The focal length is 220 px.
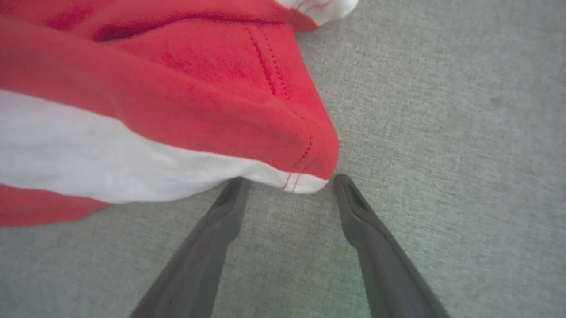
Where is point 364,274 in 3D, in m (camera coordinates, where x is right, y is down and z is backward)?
(0.027, 0.039, -0.073)

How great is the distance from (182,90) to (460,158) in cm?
11.9

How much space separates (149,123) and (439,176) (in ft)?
0.387

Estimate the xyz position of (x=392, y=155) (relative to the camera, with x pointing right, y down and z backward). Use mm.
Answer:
(50, -1, -100)

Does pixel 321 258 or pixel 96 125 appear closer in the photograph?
pixel 96 125

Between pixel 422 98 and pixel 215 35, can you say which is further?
pixel 422 98

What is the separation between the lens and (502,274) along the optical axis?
93 mm

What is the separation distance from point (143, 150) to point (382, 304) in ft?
0.285

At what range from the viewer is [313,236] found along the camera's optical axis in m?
0.096

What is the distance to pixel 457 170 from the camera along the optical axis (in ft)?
0.323

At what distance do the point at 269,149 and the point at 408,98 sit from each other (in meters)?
0.074

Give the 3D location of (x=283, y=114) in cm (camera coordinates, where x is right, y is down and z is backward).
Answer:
(0.0, -1.5, -7.3)

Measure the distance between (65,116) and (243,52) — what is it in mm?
62

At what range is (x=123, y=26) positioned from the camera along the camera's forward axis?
0.238 feet

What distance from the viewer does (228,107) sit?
67mm

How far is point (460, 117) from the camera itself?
0.102 metres

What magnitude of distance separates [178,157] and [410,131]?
0.099 metres

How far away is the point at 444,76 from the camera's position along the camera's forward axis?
0.106 meters

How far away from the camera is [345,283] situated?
94 mm

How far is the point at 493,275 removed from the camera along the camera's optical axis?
9.3 centimetres
